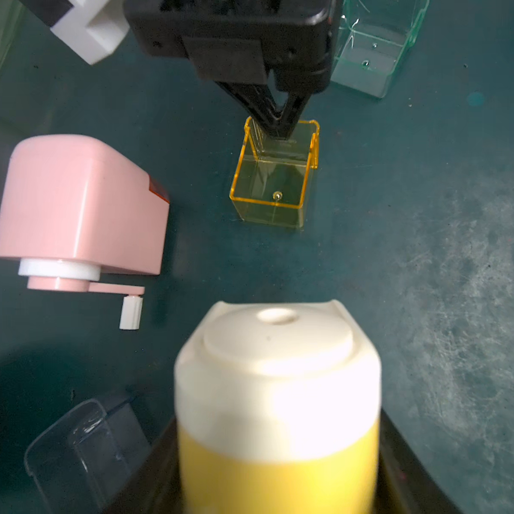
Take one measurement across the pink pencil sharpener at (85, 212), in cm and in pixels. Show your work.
Actual size: about 7.3 cm
Endpoints: (55, 290), (111, 148)
Apparent size = sqrt((111 - 55)^2 + (290 - 148)^2) = 153 px
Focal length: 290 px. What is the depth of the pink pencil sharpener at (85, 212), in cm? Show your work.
Depth = focal length * actual size / apparent size = 290 * 7.3 / 153 = 13.8 cm
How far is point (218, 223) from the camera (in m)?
0.208
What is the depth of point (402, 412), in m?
0.169
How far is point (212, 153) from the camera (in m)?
0.220
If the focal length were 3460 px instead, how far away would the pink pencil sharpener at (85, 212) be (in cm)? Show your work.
Depth = focal length * actual size / apparent size = 3460 * 7.3 / 153 = 165.1 cm
